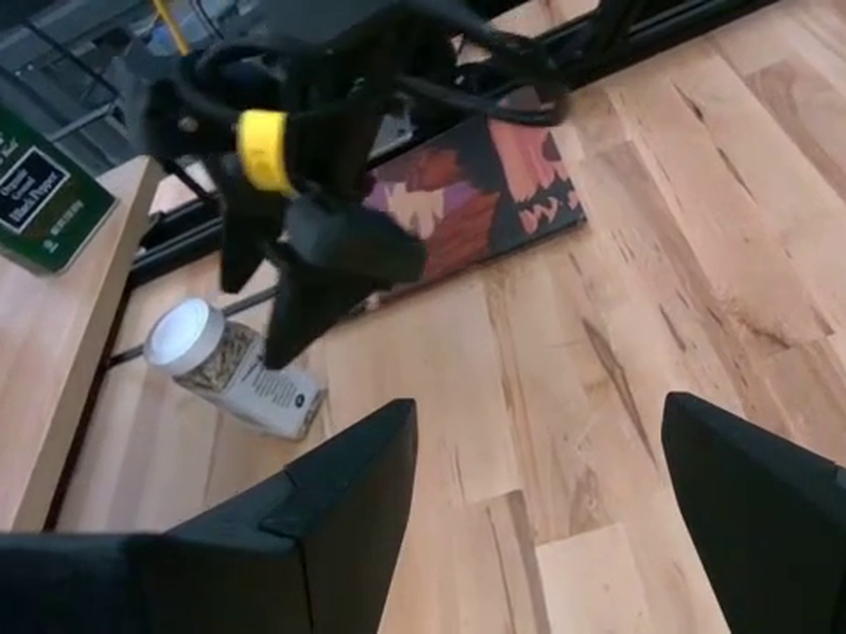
Input: Which side of the book, left or right in the camera view, faces away from the jar?
Output: right
Input: Which way should the jar slide to reach the nearer side edge of the photo, right or left?
Output: left
Input: Working up from the photo's lower edge, would the jar be met later than the book?
Output: no
